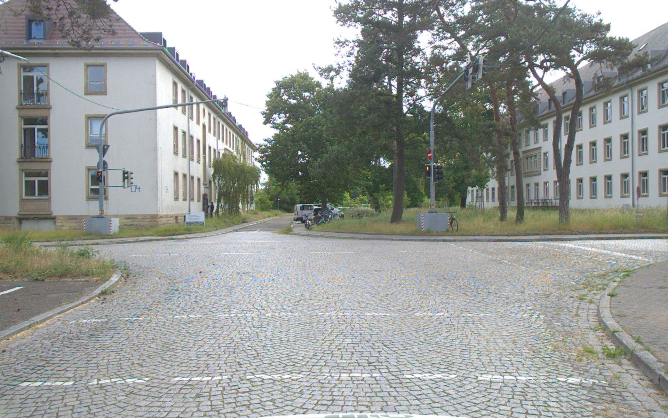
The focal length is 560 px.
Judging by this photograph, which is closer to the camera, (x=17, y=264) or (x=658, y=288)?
(x=658, y=288)

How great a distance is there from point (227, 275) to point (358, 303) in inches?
196

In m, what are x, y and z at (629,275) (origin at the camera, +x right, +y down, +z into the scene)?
(6.32, 1.44, 12.24)

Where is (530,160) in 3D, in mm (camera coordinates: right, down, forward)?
(25620, -5783, 75224)

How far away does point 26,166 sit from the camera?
3904cm

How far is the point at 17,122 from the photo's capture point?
128 feet

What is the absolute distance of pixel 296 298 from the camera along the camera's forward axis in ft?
31.3

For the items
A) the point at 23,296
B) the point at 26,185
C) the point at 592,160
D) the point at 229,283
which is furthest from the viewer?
the point at 592,160

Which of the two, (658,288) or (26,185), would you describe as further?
(26,185)

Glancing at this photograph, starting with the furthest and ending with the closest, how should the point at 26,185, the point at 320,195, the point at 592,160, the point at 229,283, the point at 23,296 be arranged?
the point at 592,160
the point at 320,195
the point at 26,185
the point at 229,283
the point at 23,296

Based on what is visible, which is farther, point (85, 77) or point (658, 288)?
point (85, 77)

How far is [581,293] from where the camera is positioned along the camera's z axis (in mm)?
10379

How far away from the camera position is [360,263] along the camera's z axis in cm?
1551

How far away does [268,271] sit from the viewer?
13676 mm

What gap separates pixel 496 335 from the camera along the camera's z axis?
686cm

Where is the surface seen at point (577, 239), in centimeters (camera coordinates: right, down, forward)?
(1081, 146, 2550)

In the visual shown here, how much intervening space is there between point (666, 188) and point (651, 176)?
2.11 meters

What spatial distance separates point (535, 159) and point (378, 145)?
4686 cm

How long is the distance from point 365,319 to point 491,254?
11.2m

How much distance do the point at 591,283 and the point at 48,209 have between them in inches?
1475

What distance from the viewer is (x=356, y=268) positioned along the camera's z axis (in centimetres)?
1430

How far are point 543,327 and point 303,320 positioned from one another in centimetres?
317

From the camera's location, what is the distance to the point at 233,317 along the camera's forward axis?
320 inches
